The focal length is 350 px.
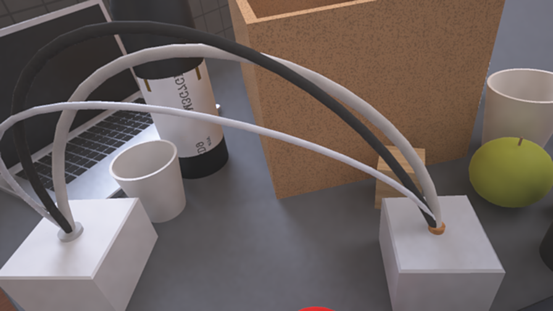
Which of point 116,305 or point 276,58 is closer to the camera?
point 276,58

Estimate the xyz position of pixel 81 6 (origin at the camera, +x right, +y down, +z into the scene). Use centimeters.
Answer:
(-34.5, -26.4, 61.4)

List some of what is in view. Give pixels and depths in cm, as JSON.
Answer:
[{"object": "cup", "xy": [518, 111], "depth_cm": 38.6}]

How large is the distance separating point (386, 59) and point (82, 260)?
35.2cm

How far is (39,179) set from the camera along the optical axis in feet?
0.942

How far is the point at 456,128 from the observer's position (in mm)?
432

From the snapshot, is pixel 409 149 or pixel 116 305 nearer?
pixel 409 149

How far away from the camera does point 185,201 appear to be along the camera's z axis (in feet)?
1.500

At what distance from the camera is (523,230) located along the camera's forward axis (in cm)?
36.1

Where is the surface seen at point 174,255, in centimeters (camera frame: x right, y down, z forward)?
(-11.5, 11.3, 39.2)

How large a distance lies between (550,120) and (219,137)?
399 mm

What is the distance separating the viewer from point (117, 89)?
0.687 meters

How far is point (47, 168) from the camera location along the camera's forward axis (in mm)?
546

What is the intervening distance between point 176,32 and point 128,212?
221 millimetres

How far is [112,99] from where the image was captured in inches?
26.75

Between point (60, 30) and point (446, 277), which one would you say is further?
point (60, 30)

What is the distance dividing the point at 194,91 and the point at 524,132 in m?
0.391

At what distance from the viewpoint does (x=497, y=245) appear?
0.350 meters
